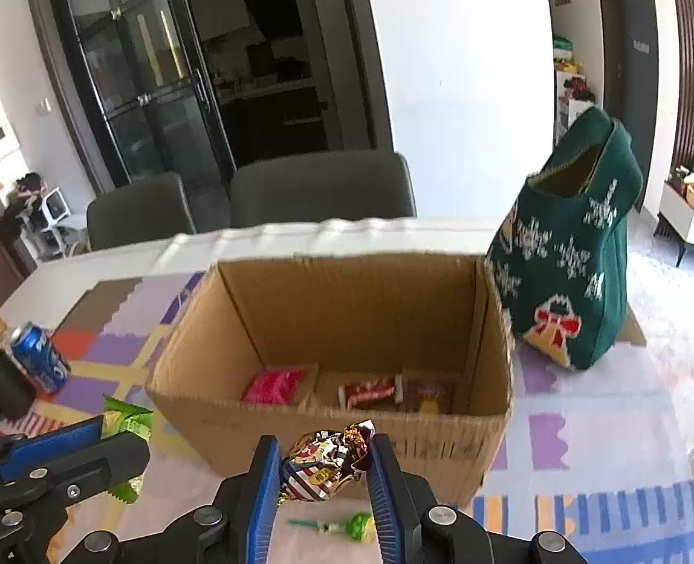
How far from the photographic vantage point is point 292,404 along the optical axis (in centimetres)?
35.5

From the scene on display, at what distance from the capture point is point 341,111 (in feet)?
4.868

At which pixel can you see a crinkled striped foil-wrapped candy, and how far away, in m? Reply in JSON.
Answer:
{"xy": [321, 464], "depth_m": 0.103}

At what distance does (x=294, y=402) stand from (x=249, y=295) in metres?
0.116

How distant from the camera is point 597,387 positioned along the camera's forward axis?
1.072ft

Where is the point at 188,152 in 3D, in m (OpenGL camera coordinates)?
(-0.742, 0.656, -1.618)

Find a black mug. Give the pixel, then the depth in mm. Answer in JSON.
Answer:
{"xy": [4, 392], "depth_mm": 376}

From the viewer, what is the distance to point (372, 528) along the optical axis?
0.244 m

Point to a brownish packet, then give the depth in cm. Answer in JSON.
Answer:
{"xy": [430, 398], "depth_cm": 34.3}

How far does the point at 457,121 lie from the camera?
48.00 inches

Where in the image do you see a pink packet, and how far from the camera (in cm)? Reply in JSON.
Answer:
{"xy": [274, 385], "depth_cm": 34.4}

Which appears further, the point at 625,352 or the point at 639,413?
the point at 625,352

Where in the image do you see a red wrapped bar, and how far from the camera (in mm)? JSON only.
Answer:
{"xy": [370, 395], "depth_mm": 342}

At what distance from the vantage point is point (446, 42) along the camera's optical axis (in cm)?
104.5

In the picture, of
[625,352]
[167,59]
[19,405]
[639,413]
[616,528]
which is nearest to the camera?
[616,528]

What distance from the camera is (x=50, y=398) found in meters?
0.427

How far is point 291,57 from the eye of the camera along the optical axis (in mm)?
3106

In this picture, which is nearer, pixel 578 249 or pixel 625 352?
pixel 578 249

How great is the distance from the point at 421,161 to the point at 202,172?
3.388 feet

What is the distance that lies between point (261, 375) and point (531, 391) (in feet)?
0.931

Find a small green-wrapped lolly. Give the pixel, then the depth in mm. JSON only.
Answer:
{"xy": [349, 526], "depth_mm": 246}

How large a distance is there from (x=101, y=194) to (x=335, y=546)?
6.804ft

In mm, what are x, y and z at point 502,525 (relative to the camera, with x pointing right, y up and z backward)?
(134, -193, -240)
